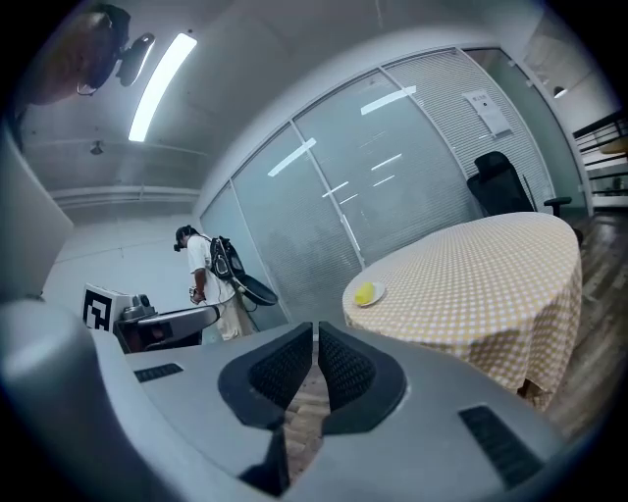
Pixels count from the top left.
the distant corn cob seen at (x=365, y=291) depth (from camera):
0.5 m.
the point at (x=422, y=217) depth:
1.0 m.
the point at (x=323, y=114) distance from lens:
1.1 m.
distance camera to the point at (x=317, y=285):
1.5 m.
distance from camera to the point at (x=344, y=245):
1.3 m.
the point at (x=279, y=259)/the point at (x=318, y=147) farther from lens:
The point at (x=279, y=259).
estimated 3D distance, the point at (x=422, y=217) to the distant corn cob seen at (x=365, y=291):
0.9 m.
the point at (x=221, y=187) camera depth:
1.8 m.
